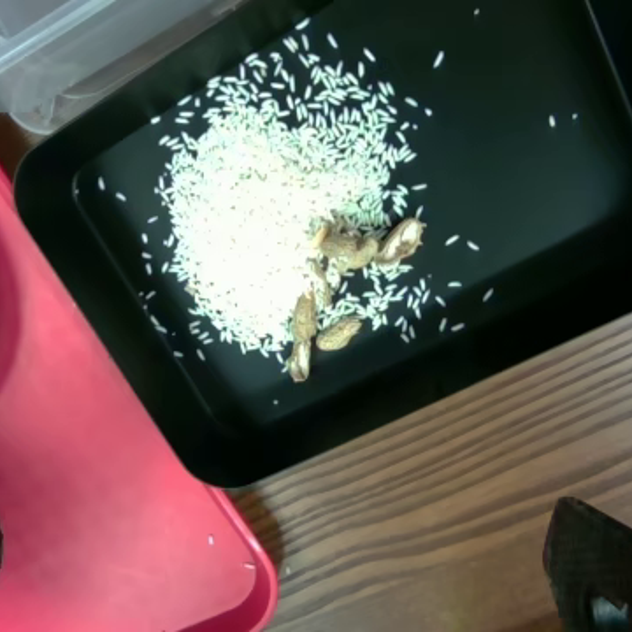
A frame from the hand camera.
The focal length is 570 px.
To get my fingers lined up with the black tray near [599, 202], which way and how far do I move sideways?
6.0 inches right
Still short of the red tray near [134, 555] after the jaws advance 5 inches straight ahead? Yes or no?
yes
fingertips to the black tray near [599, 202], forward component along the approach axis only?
7.5 inches
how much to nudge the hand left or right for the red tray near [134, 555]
3.4 inches left
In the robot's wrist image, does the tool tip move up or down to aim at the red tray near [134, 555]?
down
